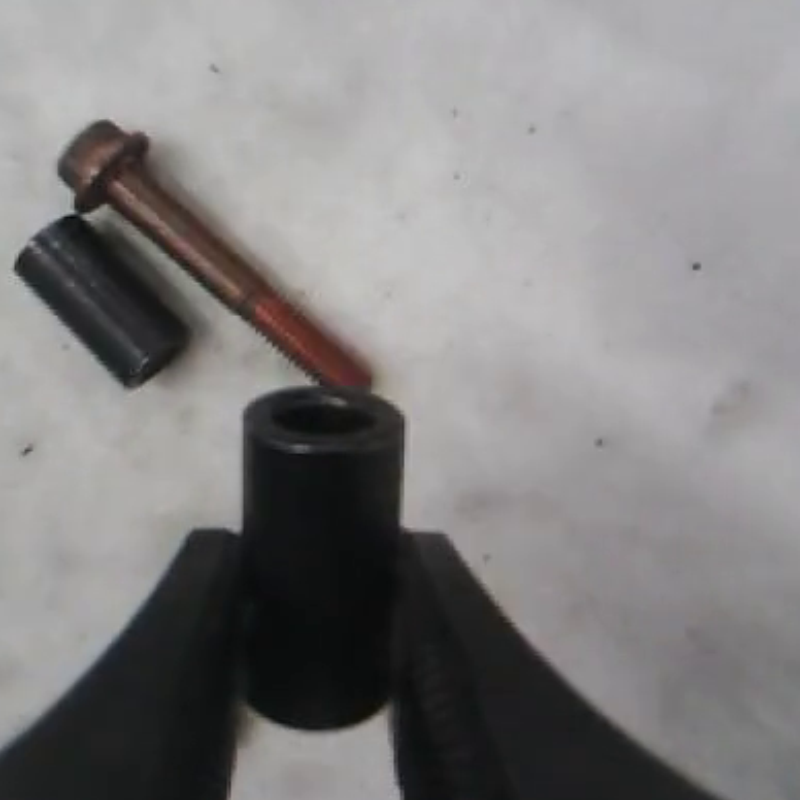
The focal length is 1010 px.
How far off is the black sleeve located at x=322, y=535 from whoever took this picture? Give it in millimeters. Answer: 105 mm, roughly.
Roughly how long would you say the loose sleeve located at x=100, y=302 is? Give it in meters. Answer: Best guess, 0.034 m.
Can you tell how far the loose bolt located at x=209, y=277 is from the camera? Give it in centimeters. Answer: Maybe 18.7 cm.
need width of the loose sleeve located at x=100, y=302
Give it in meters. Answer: Maybe 0.017 m.
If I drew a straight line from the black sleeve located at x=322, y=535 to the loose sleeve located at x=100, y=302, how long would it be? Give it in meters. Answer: It's about 0.095 m.
